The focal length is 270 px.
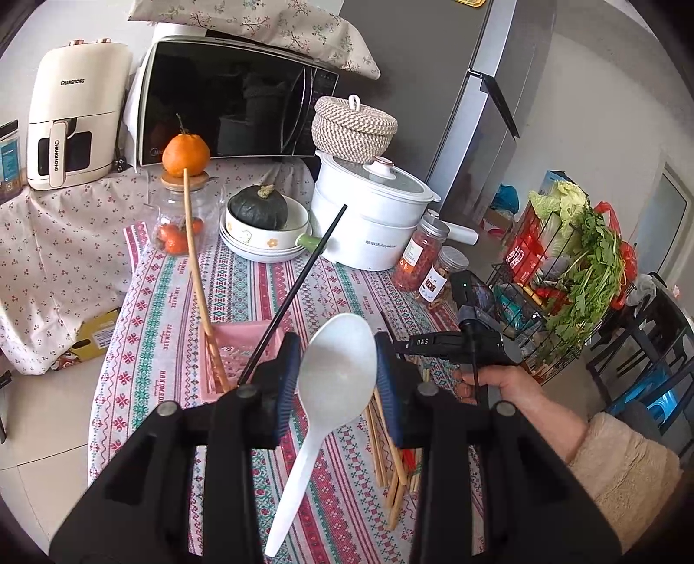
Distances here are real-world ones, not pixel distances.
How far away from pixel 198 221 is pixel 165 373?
0.295 m

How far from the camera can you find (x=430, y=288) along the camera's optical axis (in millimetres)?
457

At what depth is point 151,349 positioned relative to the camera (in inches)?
10.07

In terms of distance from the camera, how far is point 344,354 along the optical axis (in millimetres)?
119

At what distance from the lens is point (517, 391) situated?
209 mm

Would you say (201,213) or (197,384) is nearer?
(197,384)

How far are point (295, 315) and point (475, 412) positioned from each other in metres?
0.333

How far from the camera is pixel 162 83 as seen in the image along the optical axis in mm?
293

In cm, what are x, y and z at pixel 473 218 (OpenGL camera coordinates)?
(63.4, 25.1, -109.4)

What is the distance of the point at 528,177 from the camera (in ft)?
6.667

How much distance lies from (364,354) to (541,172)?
2.914m

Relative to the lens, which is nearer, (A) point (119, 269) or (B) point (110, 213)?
(B) point (110, 213)

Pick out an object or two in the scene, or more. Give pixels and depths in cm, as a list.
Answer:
- white plastic spoon (334, 391): 11.5 cm
- pink perforated holder (243, 347): 24.0 cm
- white electric pot (373, 213): 42.8 cm
- black chopstick (294, 289): 23.1 cm
- dark squash (260, 221): 40.7 cm
- wooden chopstick (195, 269): 18.6 cm

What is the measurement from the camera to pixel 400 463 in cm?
22.9

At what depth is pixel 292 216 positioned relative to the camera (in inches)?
18.68

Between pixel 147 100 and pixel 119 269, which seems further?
pixel 119 269

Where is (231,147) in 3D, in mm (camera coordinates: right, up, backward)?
(-221, 269, -497)

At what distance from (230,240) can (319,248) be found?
243 mm
